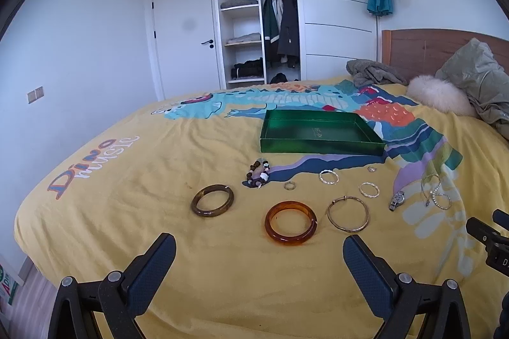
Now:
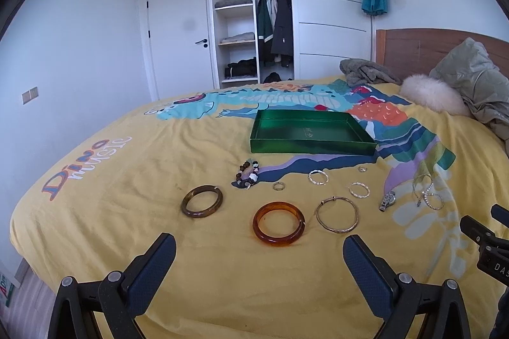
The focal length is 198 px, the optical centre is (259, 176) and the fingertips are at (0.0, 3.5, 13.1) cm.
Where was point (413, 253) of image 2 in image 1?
[422, 252]
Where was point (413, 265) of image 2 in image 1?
[422, 264]
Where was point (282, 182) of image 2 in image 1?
[293, 181]
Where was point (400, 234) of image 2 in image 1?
[410, 233]
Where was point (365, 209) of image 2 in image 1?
[376, 209]
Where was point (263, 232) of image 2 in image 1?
[276, 231]
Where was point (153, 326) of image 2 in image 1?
[163, 326]
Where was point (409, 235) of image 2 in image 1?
[419, 235]
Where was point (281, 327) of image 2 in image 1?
[295, 326]
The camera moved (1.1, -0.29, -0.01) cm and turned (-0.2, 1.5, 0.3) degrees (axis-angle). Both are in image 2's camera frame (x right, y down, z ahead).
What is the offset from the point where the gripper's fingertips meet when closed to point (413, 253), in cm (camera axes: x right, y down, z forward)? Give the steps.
Match in image 1: (422, 252)
Lens distortion: too large to triangulate
Depth by eye ≈ 20.0 cm
Right of the camera ≈ 21.8 cm
Down from the camera ≈ 10.9 cm
From the fingertips = (right, down, depth) - fingertips = (21.8, 10.9, 20.0) - (0.0, 3.5, 13.1) = (21.8, 7.4, 6.9) cm
If I closed now, would that point be between the fingertips? no
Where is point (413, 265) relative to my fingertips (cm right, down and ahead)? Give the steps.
Match in image 1: (422, 264)
Lens distortion: too large to triangulate
Depth by eye ≈ 18.6 cm
Right of the camera ≈ 20.9 cm
Down from the camera ≈ 12.1 cm
From the fingertips = (right, down, depth) - fingertips = (20.9, 12.1, 18.6) - (0.0, 3.5, 13.1) = (20.9, 8.6, 5.5) cm
If I closed now, would that point be between the fingertips? no
